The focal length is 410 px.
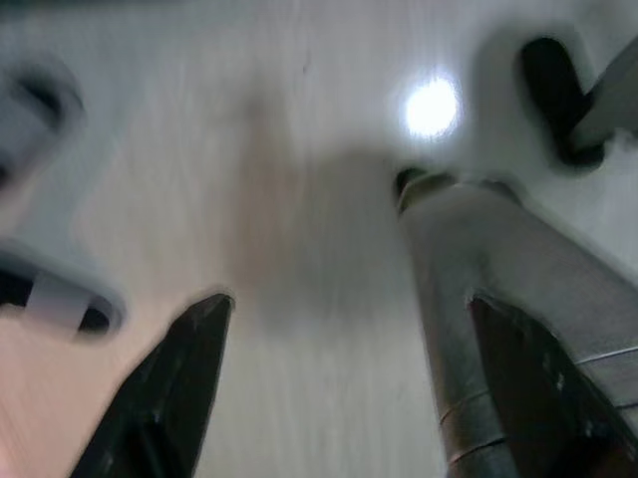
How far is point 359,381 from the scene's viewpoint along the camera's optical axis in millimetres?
669

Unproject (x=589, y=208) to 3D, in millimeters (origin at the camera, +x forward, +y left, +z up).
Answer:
(553, -367, 40)

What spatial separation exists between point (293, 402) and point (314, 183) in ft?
1.237

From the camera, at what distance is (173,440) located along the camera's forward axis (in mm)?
71

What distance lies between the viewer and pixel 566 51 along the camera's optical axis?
50.5cm

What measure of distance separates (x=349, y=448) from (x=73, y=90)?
0.698 meters

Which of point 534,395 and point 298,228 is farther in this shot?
point 298,228

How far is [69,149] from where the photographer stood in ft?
1.799

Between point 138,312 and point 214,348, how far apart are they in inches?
23.02

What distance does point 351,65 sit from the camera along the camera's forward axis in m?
0.519

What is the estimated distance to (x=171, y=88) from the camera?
0.526 m

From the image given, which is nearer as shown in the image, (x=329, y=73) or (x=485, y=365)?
(x=485, y=365)

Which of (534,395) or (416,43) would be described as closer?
(534,395)

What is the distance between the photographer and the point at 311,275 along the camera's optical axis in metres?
0.600

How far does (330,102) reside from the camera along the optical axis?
0.531 m

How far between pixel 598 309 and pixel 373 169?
45.0cm

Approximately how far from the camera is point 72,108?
20.95 inches

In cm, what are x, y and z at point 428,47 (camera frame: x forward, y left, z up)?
(51.4, -13.5, 24.3)

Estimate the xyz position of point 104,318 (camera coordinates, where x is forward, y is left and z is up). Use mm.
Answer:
(616, 332, -123)

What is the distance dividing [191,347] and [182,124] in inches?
20.25

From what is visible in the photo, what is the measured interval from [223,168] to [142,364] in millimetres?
506

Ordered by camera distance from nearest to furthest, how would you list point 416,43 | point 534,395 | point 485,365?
point 534,395
point 485,365
point 416,43

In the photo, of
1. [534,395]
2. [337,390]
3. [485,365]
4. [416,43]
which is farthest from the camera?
[337,390]
